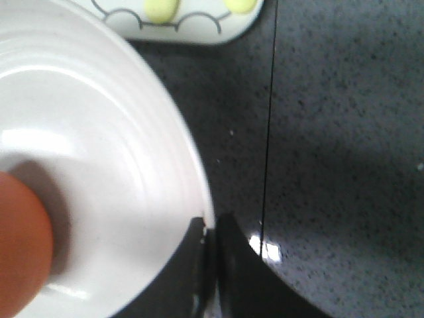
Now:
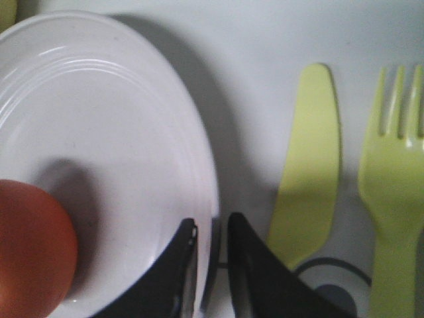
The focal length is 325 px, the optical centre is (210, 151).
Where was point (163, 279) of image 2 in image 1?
on the gripper
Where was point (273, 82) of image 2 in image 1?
out of view
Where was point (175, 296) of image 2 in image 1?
on the gripper
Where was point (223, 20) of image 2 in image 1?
out of view
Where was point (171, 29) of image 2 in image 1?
out of view
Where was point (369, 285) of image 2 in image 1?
out of view
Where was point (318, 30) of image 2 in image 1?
out of view
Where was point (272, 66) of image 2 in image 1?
out of view
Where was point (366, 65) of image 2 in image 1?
out of view
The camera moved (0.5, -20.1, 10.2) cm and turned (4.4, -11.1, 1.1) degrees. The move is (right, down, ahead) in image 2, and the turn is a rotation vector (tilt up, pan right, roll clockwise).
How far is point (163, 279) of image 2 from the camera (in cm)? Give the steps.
In image 1: it moves with the camera, so can't triangulate
Depth ≈ 7.5 cm
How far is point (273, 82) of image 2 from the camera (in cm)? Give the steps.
In image 1: out of view, so can't triangulate
Depth ≈ 14.2 cm
